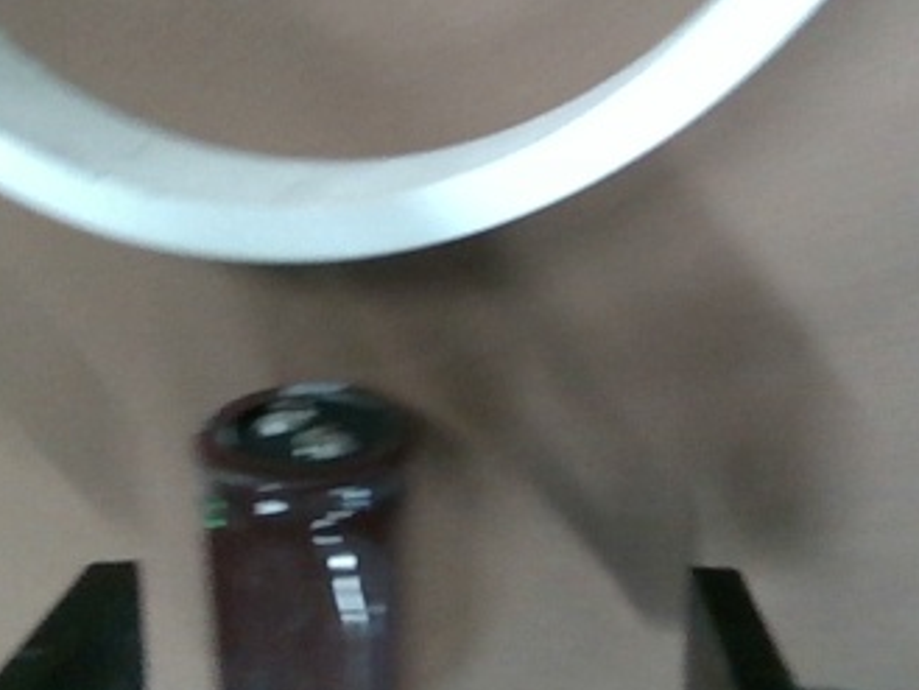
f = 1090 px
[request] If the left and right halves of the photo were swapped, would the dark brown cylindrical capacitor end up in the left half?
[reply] No.
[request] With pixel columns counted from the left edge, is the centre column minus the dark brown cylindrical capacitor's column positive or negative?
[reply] Positive.
